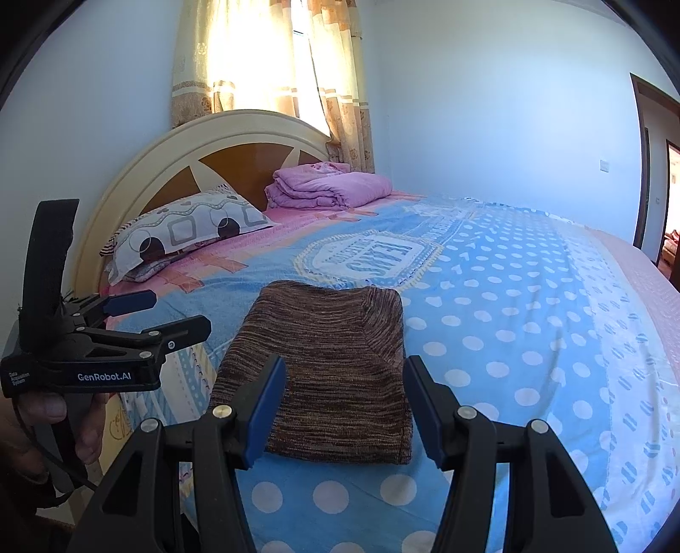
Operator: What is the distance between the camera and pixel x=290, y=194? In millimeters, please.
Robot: 1078
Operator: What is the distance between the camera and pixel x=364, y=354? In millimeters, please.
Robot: 253
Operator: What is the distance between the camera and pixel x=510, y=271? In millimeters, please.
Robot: 458
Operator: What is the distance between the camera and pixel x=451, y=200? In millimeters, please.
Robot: 1192
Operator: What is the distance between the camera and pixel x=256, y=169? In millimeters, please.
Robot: 1063
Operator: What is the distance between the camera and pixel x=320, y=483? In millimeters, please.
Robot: 164
